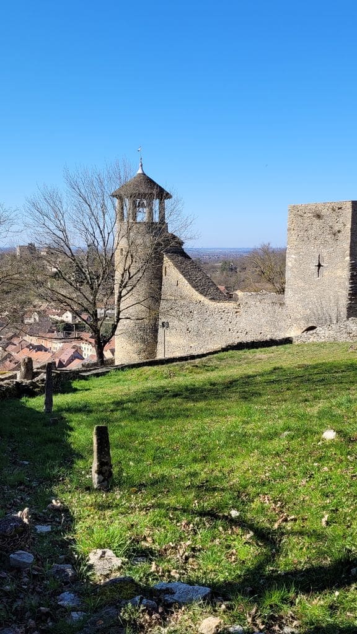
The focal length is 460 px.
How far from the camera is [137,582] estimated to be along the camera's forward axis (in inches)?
146

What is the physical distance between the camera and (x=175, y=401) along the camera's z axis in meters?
9.61

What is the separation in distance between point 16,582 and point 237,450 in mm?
3252

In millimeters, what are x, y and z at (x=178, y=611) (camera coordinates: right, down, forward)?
(-2, 2127, 3336)

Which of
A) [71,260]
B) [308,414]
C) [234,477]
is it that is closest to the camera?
[234,477]

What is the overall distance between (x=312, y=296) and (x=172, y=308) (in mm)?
8371

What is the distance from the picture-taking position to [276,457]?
5758 millimetres

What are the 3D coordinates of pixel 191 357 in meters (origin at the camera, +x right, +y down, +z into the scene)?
(0.50, 1.52, 17.28)

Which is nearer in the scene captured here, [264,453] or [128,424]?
[264,453]

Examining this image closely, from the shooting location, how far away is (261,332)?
2169cm

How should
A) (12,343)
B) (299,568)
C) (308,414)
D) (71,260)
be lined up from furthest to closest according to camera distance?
(12,343)
(71,260)
(308,414)
(299,568)

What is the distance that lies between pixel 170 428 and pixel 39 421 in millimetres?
3050

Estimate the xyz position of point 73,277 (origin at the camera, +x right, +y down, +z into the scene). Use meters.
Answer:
(-4.57, -1.71, 20.12)

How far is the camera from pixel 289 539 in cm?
420

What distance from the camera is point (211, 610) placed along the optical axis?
334 centimetres

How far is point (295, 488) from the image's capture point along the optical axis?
16.3ft

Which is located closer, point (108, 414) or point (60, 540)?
point (60, 540)

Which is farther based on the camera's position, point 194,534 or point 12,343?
point 12,343

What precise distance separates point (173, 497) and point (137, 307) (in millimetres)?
19725

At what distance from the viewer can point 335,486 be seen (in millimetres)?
4852

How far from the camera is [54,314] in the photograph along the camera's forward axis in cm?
2434

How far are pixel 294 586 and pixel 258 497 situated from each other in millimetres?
1391

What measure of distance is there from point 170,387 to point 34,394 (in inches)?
174
